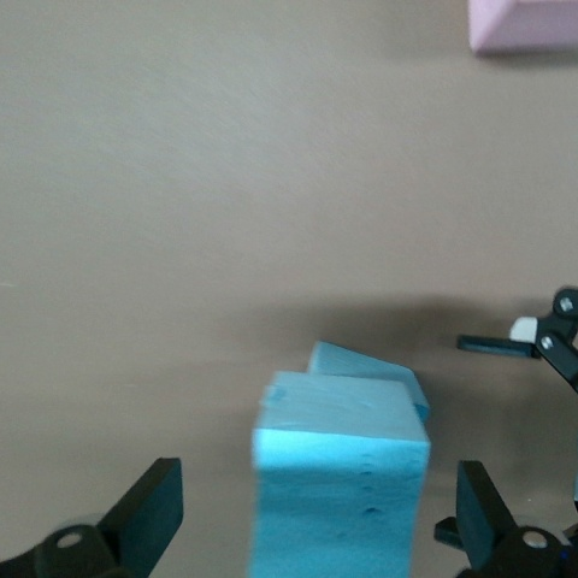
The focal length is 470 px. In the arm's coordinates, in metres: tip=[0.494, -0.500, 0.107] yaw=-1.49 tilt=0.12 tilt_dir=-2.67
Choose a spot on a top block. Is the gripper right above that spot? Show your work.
Top block: pixel (341, 476)
Where the gripper would land: (321, 470)
Gap right in the image: about 0.007 m
Gap up in the image: about 0.007 m
Image right, in the arm's axes = (cos(yaw), sin(yaw)) = (cos(-1.49), sin(-1.49)) = (0.081, -0.997)
Image up, in the arm's axes = (-sin(yaw), cos(yaw)) = (0.997, 0.081)
Move = gap right * image right + gap up * image up = 0.007 * (0.081, -0.997) + 0.007 * (0.997, 0.081) = (0.008, -0.006) m
New position = tip + move = (0.494, -0.500) + (0.008, -0.006) = (0.502, -0.506) m
Length of the move = sqrt(0.008^2 + (-0.006)^2) = 0.010 m
Lined up (within 0.02 m)? 0.010 < 0.02, so yes
